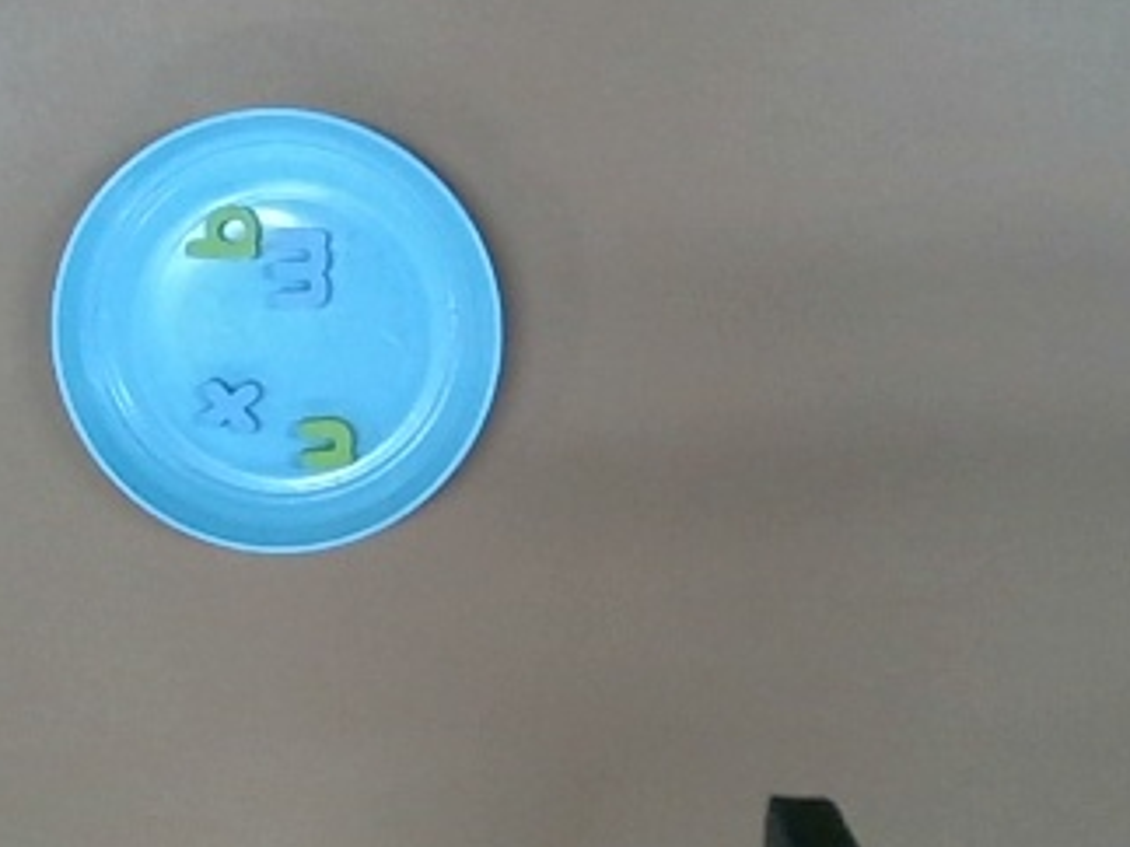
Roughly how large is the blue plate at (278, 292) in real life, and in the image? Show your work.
Actual size ≈ 19.9 cm
Edge pixels: (54, 330), (502, 330)
Size in pixels = 502 − 54 = 448 px
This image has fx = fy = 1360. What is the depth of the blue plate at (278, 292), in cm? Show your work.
Distance from the camera = focal length × actual size ÷ size in pixels = 1360 × 19.9 ÷ 448 = 60.4 cm
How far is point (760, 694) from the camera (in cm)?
66.3
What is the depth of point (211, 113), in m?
0.611
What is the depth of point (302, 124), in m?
0.589
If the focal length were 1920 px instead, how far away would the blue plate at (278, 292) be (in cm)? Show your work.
Distance from the camera = focal length × actual size ÷ size in pixels = 1920 × 19.9 ÷ 448 = 85.3 cm
